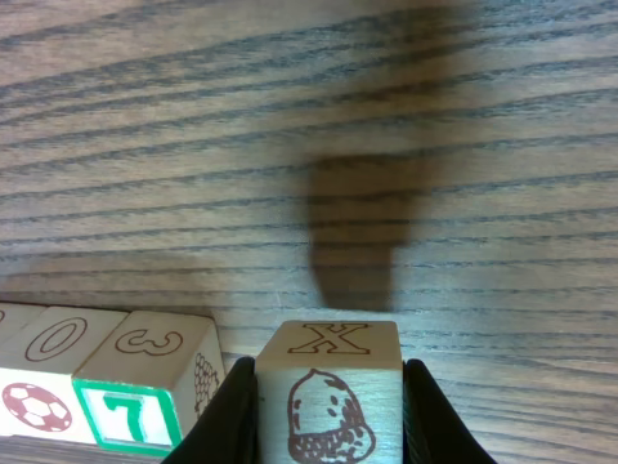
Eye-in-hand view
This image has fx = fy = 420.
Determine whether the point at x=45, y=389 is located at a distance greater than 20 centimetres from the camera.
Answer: Nope.
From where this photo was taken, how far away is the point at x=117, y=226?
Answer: 13.0 centimetres.
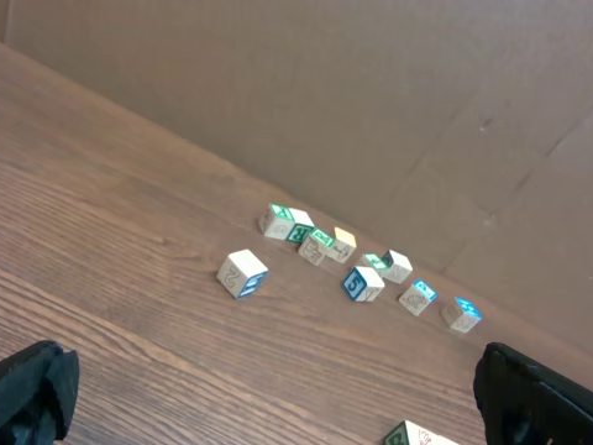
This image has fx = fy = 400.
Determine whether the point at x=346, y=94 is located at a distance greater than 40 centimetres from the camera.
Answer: Yep.
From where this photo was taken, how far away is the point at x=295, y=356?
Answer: 34.8 centimetres.
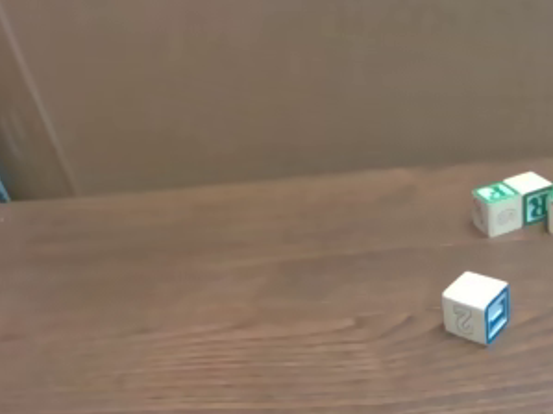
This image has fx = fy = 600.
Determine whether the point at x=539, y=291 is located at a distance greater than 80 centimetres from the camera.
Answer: Nope.
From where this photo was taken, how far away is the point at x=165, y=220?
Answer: 61.6 centimetres.
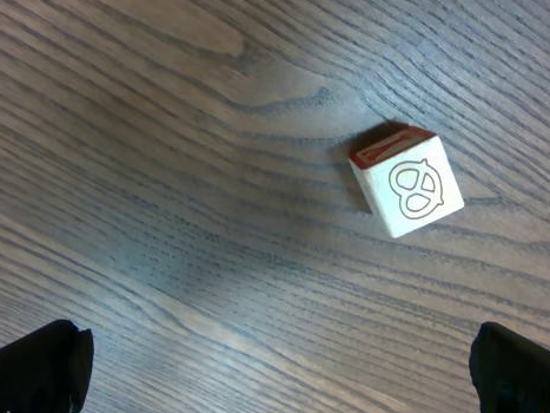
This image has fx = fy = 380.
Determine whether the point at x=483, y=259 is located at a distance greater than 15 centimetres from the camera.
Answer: Yep.
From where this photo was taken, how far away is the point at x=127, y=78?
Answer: 15.7 centimetres.
